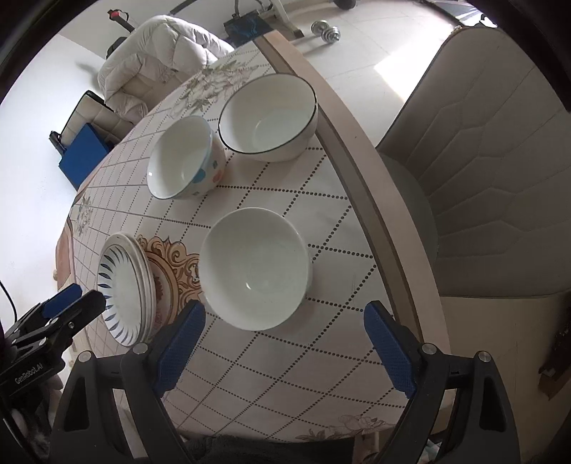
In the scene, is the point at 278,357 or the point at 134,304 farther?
the point at 134,304

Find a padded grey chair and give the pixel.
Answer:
(481,178)

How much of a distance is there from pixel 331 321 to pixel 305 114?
0.832 feet

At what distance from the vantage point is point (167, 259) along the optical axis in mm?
306

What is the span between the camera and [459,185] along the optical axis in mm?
298

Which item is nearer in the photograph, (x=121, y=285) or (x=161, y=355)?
(x=161, y=355)

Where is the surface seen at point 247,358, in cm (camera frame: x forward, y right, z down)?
(25.2, -4.6, 14.9)

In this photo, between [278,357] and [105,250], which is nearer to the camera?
[278,357]

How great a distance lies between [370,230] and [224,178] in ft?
0.65

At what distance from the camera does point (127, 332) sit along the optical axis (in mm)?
300

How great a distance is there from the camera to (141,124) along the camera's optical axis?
1.255 feet

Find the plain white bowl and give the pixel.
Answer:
[255, 268]

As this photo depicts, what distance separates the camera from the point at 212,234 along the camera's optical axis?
21.3 cm

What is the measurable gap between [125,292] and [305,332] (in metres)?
0.32

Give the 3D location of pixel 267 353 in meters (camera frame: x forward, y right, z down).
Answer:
(0.244, -0.020, 0.135)

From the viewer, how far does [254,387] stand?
24.5 centimetres

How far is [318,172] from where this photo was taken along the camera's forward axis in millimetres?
240

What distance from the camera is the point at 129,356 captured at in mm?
61

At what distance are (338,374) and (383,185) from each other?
8.59 inches
